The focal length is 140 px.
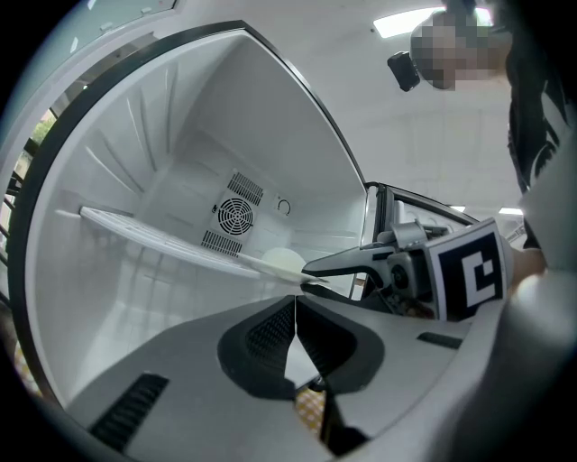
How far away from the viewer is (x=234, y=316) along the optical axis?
0.236 ft

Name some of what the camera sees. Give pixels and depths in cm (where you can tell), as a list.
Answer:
- fan grille (236, 217): 28.8 cm
- plate (285, 264)

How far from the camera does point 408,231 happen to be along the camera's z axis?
0.104 metres

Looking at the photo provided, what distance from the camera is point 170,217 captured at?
197mm

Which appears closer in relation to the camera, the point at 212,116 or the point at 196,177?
the point at 212,116

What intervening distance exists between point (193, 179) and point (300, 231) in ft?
0.938

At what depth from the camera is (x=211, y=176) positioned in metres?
0.246

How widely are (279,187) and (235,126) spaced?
0.184 meters

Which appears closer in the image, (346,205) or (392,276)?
(392,276)

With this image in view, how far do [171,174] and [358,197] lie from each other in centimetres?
39.2

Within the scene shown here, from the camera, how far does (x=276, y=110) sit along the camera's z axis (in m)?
0.167

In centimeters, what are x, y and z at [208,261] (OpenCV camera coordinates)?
(-7.2, 2.7, 10.8)

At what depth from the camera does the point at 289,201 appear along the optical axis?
39.9 centimetres

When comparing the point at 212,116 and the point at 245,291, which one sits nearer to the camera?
the point at 212,116

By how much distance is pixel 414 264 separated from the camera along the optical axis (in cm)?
6.6

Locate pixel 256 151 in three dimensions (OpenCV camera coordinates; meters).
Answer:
(-0.071, -0.166, 0.256)

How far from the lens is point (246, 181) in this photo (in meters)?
0.302

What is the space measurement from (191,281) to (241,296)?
0.401 ft
